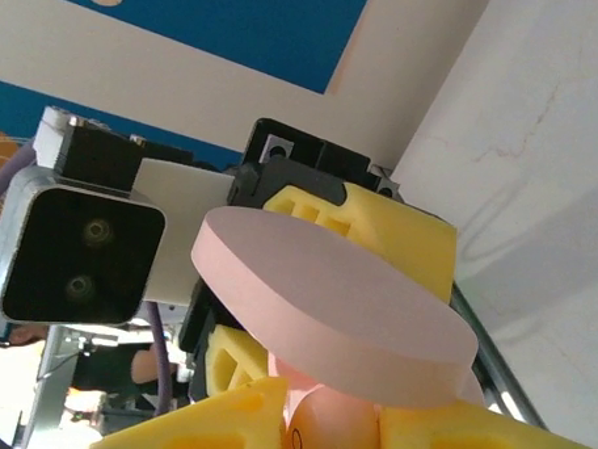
Prompt: Measured directly from the gripper's fingertips, is the case lid located at x=331, y=302 more than 0.014 metres away? Return a boolean.
Response: True

Prompt: Relative to the case lid located at x=331, y=302, where is the earbud located at x=332, y=435 along the camera's left/right, up/down and forward/back axes? A rough figure will do.
Response: Right 0.00 metres, down 0.02 metres and forward 0.00 metres.

